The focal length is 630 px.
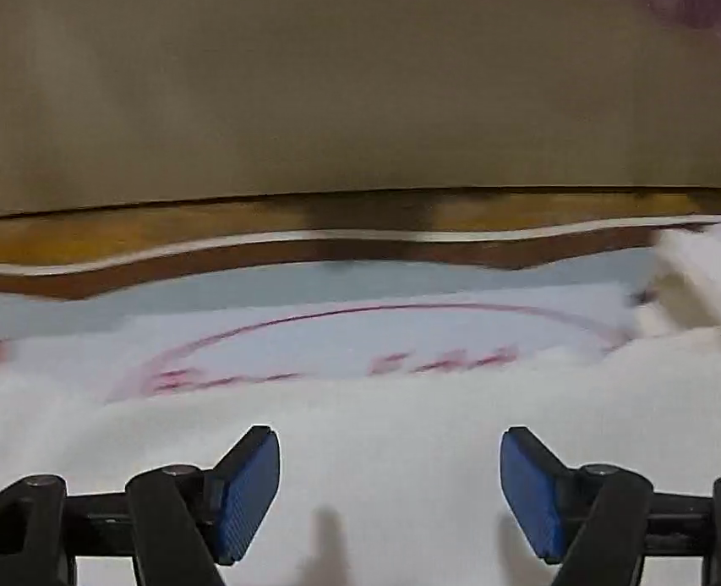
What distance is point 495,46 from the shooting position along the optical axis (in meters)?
0.318

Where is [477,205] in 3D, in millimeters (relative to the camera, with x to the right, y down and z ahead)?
(75, -57, 400)

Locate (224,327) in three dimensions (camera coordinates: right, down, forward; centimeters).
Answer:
(-7.4, 1.8, 34.0)

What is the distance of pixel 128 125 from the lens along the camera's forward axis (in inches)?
13.61

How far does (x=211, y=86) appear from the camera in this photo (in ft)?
1.086

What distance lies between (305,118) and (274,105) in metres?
0.020

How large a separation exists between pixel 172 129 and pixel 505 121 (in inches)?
7.74

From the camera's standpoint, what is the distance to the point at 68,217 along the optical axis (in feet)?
1.276

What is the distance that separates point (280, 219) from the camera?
39.0 cm

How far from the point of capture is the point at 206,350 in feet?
1.082

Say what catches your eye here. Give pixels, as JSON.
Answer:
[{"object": "white garment", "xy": [207, 448]}]

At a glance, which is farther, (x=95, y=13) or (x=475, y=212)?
(x=475, y=212)

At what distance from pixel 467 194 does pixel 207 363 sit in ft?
0.652

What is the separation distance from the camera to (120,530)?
9.5 cm

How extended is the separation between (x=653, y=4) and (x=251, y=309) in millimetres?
282

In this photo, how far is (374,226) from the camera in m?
0.389
